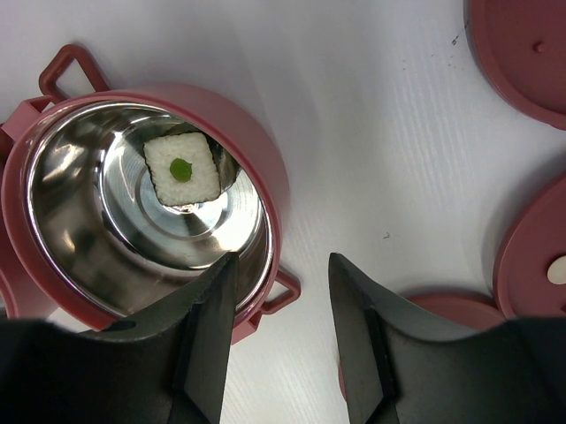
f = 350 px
Straight-line range from the fingertips to the white rice square near [189, 147]: 89mm.
The red handle near [72, 52] is located 176mm from the end effector's fingertips.
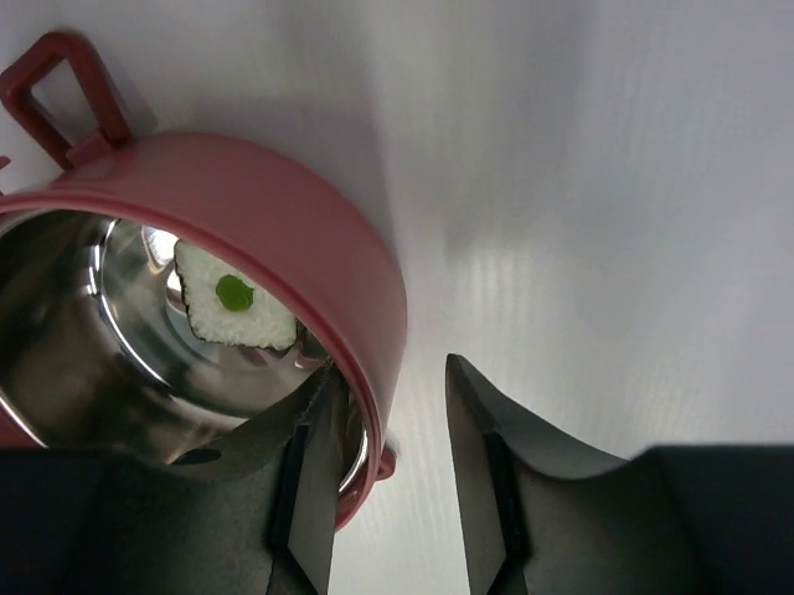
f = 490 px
Straight-line range from the fingertips to the red handle near [58, 46]: 146mm.
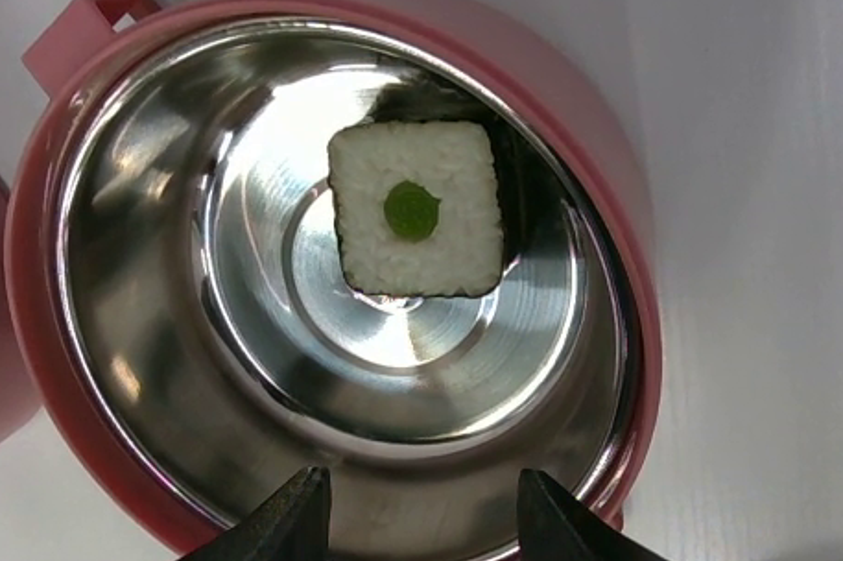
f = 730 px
Straight-line range from the fingertips to the white rice square near [441, 155]: 73mm.
